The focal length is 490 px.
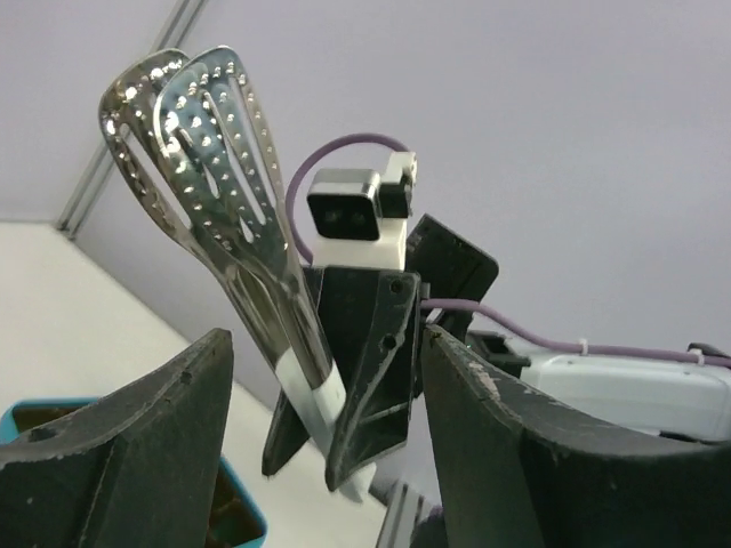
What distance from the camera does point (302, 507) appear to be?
0.585 meters

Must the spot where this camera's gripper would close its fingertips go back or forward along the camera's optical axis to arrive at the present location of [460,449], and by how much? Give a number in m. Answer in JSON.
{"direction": "back", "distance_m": 0.044}

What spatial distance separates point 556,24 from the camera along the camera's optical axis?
2.257 ft

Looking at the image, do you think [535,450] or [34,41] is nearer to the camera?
[535,450]

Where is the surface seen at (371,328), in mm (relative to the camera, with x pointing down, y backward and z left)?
(30, -274, -3)

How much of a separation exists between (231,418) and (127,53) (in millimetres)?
590

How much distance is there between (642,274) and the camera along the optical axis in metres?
0.690

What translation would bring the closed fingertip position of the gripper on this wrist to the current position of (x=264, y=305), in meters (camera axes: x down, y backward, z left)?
(-0.007, -0.040, 0.027)

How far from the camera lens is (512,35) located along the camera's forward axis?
0.701 m

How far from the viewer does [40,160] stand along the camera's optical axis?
73.4cm

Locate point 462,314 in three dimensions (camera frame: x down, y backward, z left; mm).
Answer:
(30, -371, -71)

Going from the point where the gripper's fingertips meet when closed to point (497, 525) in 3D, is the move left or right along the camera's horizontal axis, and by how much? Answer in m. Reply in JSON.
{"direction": "right", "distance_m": 0.034}

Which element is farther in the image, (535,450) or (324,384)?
(324,384)

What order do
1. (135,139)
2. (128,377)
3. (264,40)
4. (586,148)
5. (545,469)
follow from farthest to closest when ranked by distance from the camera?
(264,40) → (586,148) → (128,377) → (135,139) → (545,469)

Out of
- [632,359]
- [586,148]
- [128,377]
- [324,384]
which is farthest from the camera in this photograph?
[586,148]

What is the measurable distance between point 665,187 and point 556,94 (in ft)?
0.622

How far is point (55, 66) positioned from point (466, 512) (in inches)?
31.35

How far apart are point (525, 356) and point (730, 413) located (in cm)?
16.0

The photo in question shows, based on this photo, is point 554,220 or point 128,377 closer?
point 128,377

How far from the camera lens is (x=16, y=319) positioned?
545 mm

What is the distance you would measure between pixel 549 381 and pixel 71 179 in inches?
31.98

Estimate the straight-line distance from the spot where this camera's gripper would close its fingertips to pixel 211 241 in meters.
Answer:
0.049

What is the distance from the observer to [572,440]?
0.227ft

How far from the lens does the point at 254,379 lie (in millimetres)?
822

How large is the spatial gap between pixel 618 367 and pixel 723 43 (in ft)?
1.670

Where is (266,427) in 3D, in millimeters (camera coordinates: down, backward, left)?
(215, -683, 140)

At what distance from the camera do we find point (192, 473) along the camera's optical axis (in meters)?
0.100
